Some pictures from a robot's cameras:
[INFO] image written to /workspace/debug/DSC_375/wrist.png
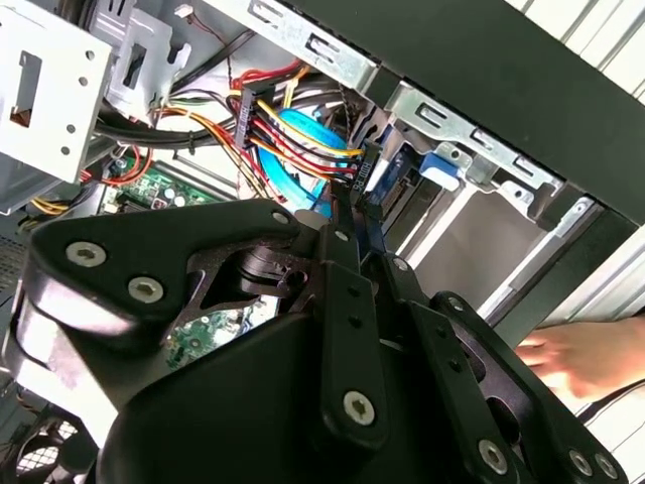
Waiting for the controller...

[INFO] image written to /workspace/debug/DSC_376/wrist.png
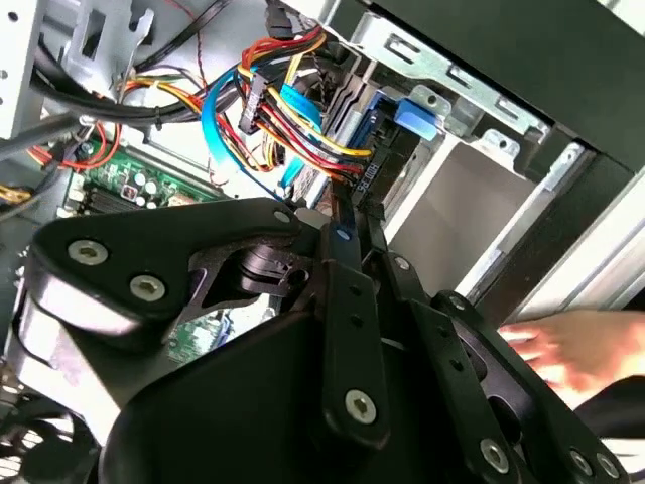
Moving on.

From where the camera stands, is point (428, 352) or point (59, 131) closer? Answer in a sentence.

The nearer one is point (428, 352).

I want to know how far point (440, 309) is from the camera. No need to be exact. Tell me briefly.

Roughly 0.12 m from the viewpoint.

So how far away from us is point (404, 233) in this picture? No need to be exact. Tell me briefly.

0.32 m, roughly.

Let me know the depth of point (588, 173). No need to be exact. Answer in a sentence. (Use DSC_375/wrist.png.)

I'd estimate 0.16 m.

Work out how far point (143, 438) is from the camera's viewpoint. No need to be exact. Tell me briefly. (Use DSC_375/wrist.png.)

0.05 m, roughly.

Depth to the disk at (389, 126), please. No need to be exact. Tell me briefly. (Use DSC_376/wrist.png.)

Depth: 0.16 m.

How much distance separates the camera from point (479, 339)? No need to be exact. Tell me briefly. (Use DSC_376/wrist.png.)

0.11 m or so.

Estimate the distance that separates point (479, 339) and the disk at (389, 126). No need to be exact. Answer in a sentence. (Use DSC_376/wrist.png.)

That's roughly 0.09 m.

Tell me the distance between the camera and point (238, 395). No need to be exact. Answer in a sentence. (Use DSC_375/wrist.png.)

The depth is 0.06 m.

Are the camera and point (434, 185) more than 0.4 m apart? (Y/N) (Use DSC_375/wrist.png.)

N

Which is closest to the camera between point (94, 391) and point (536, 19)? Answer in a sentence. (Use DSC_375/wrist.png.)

Point (94, 391) is closer.

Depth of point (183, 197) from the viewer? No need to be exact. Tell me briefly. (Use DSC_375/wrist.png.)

About 0.33 m.

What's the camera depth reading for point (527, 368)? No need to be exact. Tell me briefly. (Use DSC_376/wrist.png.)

0.10 m.

